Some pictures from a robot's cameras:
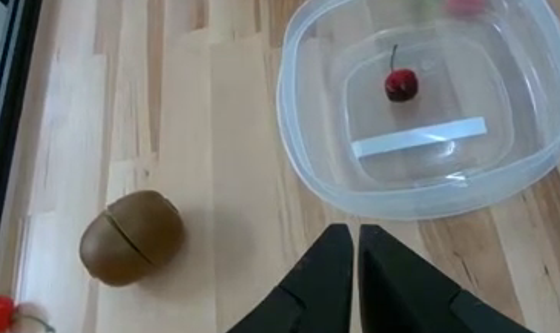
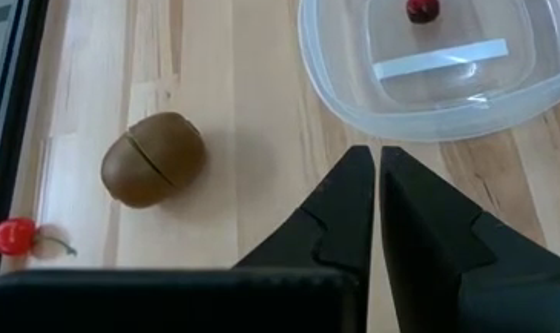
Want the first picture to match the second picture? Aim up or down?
Down
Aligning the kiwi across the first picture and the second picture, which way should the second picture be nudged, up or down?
Down
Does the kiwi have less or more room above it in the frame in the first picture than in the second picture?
More
